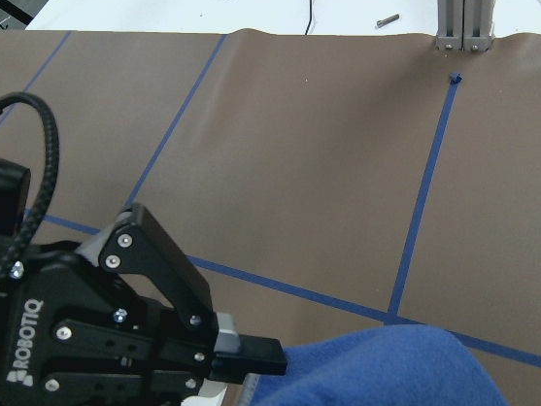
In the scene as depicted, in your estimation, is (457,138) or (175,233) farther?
(175,233)

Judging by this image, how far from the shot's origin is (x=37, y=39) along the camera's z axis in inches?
39.95

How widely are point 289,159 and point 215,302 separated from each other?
0.693 ft

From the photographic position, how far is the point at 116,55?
87.5 cm

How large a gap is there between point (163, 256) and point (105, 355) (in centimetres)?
5.1

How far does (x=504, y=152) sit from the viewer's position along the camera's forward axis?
505mm

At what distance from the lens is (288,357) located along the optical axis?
0.699 feet

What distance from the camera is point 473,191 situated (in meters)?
0.495

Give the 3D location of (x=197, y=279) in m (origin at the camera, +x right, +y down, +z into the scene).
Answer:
(-0.033, 0.035, 0.208)

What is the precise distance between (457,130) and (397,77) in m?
0.125

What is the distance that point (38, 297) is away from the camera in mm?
185

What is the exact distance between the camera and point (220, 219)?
0.594 meters

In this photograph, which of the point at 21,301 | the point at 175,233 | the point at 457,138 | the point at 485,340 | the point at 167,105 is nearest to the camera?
the point at 21,301

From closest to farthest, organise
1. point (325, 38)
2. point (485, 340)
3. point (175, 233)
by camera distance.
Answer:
point (485, 340)
point (175, 233)
point (325, 38)

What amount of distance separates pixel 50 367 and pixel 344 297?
340 mm

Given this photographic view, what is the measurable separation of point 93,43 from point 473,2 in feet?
2.381

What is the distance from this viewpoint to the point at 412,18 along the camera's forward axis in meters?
0.809

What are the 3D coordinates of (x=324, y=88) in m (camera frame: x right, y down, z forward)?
(0.079, -0.166, 0.649)

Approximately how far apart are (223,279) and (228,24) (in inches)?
26.11

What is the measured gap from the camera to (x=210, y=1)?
42.04 inches

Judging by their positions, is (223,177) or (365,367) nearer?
(365,367)

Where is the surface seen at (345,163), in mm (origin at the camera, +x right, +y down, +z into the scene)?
(96, -50, 572)

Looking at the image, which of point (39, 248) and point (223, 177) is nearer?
point (39, 248)
